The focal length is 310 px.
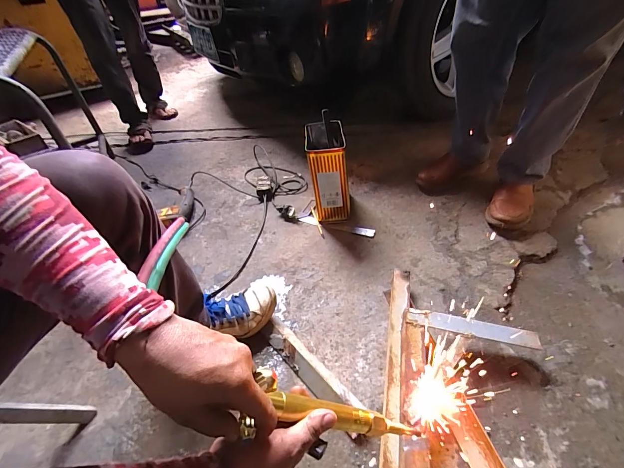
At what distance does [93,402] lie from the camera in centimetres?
62.8

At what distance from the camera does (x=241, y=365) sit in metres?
0.273

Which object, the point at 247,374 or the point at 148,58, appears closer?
the point at 247,374

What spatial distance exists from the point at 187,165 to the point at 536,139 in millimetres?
1249

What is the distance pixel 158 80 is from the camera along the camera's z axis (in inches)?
70.56

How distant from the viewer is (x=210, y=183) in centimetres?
121.1

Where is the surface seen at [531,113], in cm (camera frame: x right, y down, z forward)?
(55.0, -30.4, 78.3)

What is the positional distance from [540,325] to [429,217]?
0.390 meters

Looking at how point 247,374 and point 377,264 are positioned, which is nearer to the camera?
point 247,374

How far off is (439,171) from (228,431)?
1.002 meters

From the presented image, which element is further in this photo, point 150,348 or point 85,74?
point 85,74

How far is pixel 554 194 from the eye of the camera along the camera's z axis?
3.334 feet

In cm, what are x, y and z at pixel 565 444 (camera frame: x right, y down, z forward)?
(42.8, 35.6, 52.7)

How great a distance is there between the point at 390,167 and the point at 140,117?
1250 mm

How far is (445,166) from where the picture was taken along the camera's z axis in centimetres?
106.2

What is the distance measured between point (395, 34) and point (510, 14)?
0.562 m

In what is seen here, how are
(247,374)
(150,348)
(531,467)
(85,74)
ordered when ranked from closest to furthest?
(150,348) < (247,374) < (531,467) < (85,74)

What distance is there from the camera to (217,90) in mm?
2141

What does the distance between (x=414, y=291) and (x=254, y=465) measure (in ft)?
1.885

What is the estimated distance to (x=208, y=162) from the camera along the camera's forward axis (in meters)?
1.356

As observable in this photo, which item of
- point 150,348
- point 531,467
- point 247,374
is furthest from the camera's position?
point 531,467

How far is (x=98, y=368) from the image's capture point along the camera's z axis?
68.1 cm

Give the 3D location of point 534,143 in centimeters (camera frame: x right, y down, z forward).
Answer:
(57.9, -23.5, 81.3)
